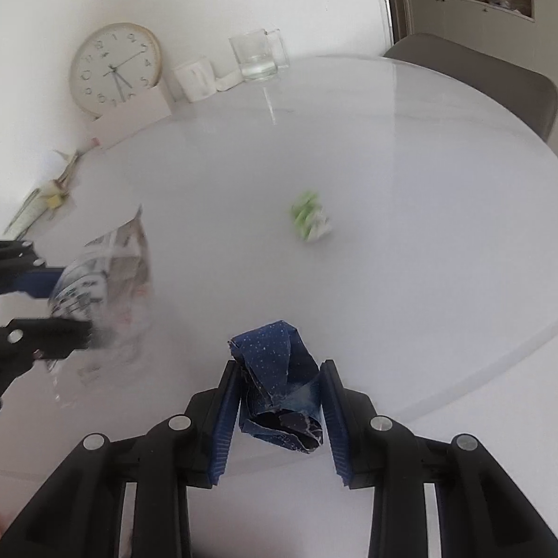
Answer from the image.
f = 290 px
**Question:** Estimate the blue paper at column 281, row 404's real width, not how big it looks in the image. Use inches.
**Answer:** I'd estimate 1.1 in.

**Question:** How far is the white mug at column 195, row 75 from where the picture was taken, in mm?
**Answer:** Estimated at 475 mm.

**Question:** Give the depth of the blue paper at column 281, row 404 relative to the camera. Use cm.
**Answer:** Looks like 9.7 cm.

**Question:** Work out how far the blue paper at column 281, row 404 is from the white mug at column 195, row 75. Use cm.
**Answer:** Around 66.8 cm.

